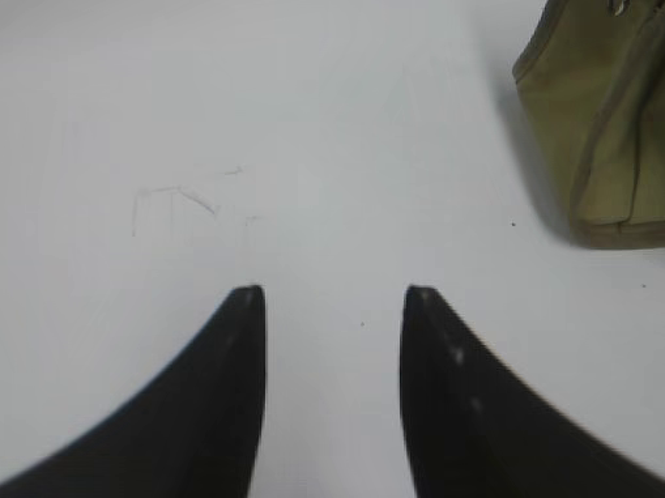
**Looking at the image, how far left or right of the fingertips is the bag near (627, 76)? Round it.**
16 cm right

**What's the along-axis gap between the gripper tips and the bag? Round it.**
approximately 23 cm

